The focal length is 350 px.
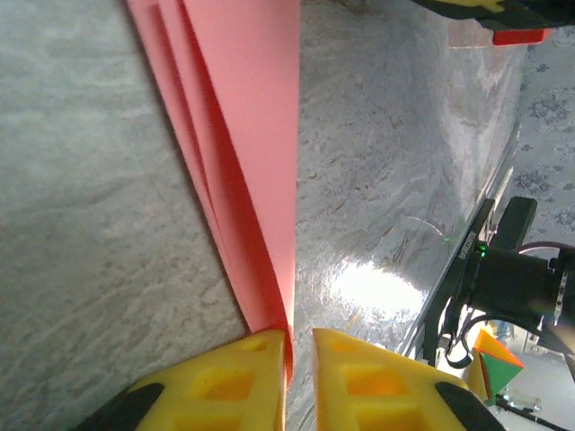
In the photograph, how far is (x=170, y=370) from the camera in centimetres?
6.8

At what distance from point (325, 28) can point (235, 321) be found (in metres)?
0.077

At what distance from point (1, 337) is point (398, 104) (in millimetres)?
135

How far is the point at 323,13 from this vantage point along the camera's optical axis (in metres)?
0.088

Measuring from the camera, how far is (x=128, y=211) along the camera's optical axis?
57 mm

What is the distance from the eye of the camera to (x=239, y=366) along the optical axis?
7.1 centimetres

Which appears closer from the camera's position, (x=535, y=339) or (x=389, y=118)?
(x=389, y=118)

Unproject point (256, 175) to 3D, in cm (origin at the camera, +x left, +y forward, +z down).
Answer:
(0.8, 7.7, -0.9)

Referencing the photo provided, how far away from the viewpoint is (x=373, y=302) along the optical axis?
163mm

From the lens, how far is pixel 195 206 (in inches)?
2.69

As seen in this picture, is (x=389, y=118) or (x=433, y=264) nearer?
(x=389, y=118)

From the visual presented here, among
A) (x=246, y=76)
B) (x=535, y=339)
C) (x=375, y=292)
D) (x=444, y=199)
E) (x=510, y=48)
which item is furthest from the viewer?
(x=510, y=48)

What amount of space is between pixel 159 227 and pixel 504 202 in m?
0.568

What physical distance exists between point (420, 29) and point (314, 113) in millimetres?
80

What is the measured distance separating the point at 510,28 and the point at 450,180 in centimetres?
16.2

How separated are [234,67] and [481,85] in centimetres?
24.6

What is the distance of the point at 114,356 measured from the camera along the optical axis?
2.40 inches

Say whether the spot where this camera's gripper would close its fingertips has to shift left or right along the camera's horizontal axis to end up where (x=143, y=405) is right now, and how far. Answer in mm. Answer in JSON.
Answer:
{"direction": "left", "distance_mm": 26}

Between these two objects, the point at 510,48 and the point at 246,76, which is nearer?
the point at 246,76

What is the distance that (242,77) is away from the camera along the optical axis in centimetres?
6.8

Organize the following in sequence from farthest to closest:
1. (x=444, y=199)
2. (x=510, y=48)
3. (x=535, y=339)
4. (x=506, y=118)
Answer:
(x=506, y=118), (x=510, y=48), (x=535, y=339), (x=444, y=199)

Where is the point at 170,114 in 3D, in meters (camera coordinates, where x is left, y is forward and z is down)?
(0.020, 0.059, -0.017)

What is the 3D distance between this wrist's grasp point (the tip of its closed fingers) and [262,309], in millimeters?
15

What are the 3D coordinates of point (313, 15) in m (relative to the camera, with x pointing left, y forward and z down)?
(-0.005, 0.084, -0.048)

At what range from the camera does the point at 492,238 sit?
0.472 metres

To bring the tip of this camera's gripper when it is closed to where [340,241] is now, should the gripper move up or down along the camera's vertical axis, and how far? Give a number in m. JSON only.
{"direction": "up", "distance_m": 0.026}

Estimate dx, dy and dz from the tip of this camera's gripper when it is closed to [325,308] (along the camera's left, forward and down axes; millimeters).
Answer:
(-11, 31, -3)
